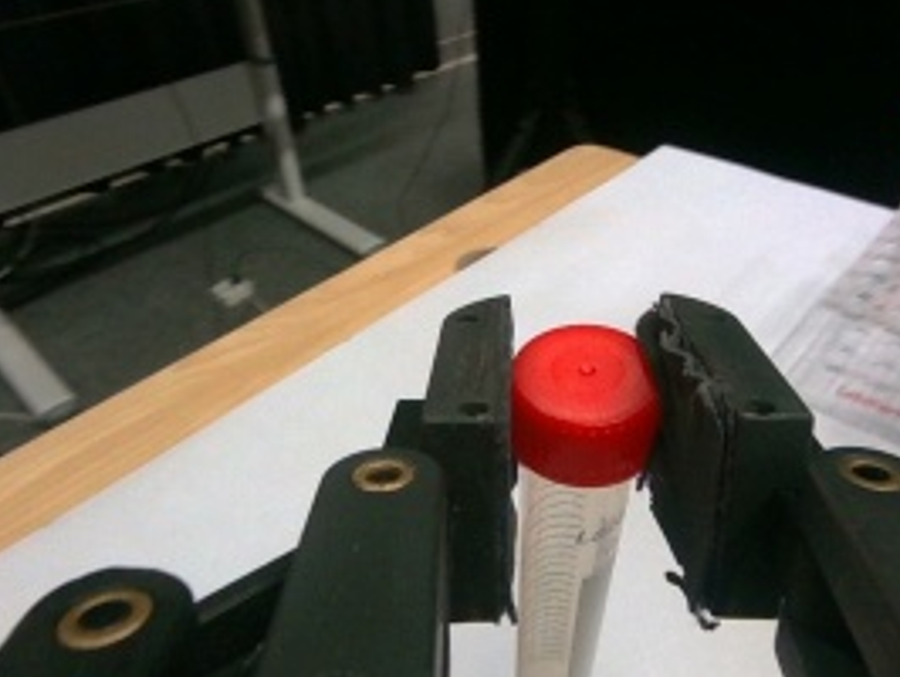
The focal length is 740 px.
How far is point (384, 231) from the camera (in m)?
1.830
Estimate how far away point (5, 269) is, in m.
1.685
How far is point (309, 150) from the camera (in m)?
2.270
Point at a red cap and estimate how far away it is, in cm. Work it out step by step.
Pixel: (587, 397)
Endpoints: (585, 326), (585, 485)
Size in the image = 485 - 326 = 159 px
True size ≈ 2.0 cm
Distance = focal length · true size / size in the image = 740 · 2.0 / 159 = 9.3 cm
